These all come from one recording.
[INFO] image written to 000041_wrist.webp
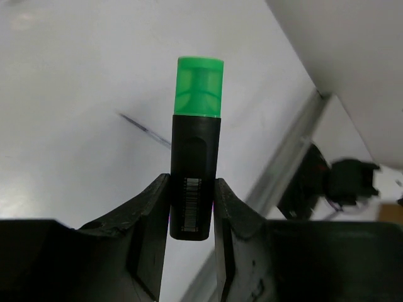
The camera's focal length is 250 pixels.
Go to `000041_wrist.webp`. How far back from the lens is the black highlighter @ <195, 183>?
141 mm
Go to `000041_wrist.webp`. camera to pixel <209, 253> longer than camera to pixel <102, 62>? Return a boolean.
true
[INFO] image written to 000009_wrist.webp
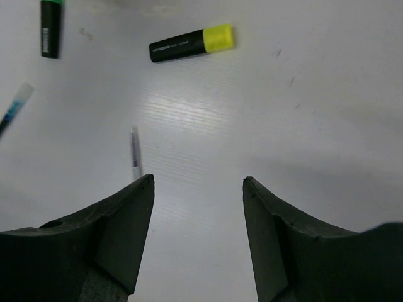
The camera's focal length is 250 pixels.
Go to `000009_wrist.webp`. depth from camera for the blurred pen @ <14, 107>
376 mm
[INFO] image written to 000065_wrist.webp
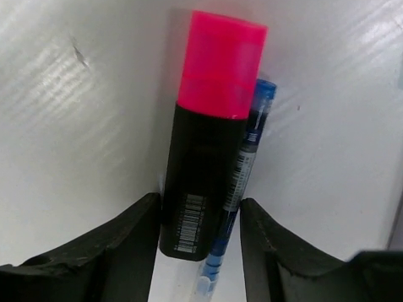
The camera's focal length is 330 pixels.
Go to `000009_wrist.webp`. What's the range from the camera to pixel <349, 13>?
266 mm
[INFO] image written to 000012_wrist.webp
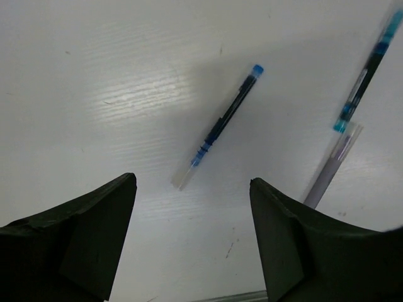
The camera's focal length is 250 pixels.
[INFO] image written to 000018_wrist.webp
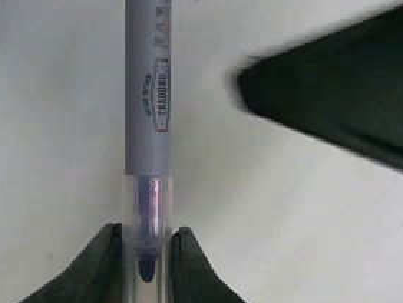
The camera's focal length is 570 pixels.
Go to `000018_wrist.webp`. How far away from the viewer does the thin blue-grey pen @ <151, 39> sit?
132 mm
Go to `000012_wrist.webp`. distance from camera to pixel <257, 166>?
251 mm
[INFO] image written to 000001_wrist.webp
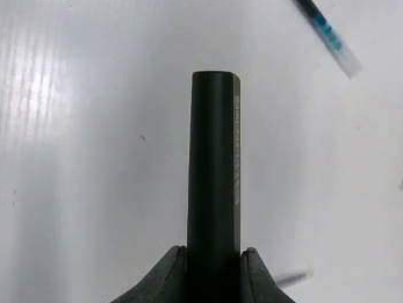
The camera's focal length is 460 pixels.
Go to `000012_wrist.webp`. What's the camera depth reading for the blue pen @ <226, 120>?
237 mm
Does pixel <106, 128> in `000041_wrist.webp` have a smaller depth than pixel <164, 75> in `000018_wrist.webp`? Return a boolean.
false
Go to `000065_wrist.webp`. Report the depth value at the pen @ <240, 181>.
142 mm
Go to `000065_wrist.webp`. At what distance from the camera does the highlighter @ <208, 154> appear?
128 mm
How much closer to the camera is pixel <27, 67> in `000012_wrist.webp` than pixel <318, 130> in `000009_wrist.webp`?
56 mm
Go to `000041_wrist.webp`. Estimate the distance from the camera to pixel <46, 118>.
307 mm
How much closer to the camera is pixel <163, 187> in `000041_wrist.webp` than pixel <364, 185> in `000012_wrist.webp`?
136 mm
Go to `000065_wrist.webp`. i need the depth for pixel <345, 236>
173 mm
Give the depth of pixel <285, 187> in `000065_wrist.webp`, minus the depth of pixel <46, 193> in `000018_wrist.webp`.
-133 mm
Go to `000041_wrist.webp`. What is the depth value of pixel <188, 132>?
138 mm
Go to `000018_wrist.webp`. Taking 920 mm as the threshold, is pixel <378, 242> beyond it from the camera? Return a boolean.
false
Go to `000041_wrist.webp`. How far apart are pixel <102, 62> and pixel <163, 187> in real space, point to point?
301 mm
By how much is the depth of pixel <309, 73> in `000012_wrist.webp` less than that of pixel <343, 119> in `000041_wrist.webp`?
459 mm
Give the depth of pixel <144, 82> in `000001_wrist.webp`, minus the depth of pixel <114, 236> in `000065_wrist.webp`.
226 mm
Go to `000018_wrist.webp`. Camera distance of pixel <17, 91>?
266 mm
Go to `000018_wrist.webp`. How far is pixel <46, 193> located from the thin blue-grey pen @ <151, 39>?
177 mm
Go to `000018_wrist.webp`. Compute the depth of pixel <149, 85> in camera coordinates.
132 mm
